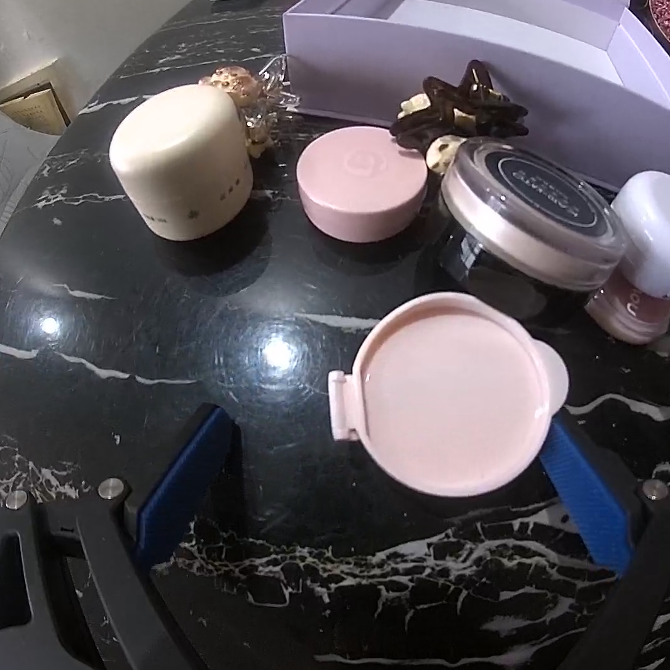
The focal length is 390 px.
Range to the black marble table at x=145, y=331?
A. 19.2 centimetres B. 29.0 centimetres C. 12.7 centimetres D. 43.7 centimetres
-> C
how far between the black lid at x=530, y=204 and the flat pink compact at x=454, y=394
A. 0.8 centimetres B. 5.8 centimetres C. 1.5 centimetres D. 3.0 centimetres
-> B
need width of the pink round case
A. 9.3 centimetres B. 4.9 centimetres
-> B
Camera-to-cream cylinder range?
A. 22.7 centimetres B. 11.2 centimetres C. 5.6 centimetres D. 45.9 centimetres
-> B
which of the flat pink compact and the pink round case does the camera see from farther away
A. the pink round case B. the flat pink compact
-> A
